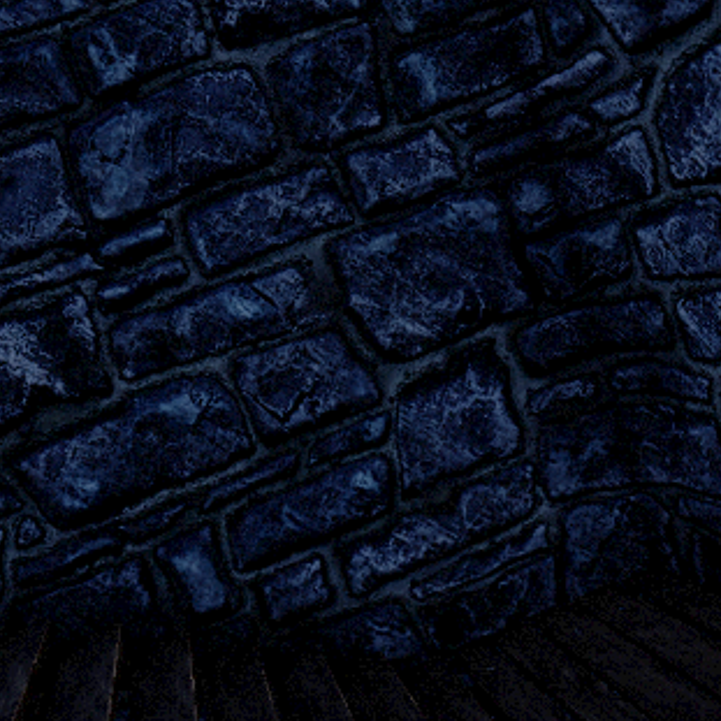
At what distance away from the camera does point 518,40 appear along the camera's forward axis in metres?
4.44

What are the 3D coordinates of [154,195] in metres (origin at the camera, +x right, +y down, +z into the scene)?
(-1.15, -0.89, 4.08)

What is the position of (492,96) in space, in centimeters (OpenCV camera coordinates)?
(73, -149, 452)

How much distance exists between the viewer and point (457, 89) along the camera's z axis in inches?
178

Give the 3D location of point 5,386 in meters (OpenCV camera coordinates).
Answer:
(-1.96, 0.14, 3.92)

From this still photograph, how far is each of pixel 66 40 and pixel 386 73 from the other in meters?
1.74

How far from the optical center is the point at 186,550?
422 centimetres

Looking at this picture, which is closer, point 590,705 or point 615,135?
point 590,705

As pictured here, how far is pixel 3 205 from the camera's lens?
3880 mm

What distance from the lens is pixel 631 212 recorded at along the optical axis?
165 inches

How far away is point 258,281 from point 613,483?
2582 millimetres

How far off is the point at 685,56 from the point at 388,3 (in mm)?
1666

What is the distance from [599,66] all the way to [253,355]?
233 cm

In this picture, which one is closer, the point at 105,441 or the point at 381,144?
the point at 105,441

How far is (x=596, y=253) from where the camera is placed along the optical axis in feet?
14.8

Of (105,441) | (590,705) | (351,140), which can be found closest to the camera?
(590,705)

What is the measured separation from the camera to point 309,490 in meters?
4.40

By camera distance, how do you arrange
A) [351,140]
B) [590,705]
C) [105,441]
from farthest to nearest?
1. [351,140]
2. [105,441]
3. [590,705]

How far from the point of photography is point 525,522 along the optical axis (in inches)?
188

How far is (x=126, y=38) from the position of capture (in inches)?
158

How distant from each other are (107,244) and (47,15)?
3.91 ft

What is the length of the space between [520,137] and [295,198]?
1.36m
